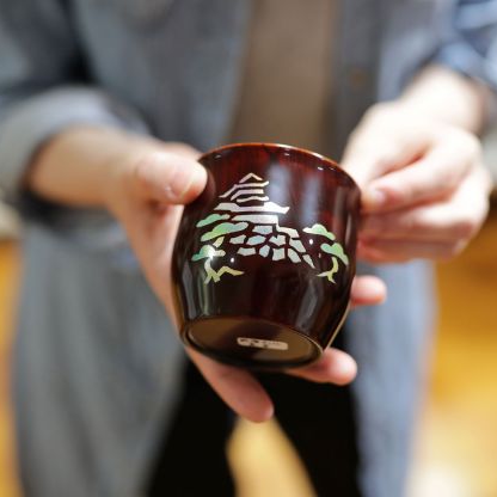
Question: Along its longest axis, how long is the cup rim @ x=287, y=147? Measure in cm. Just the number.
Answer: 6.7

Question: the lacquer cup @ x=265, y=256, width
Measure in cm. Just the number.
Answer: 7.5

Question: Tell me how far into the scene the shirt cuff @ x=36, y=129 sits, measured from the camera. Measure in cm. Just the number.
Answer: 60.3

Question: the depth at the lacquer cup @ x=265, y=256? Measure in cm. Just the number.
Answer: 46.3

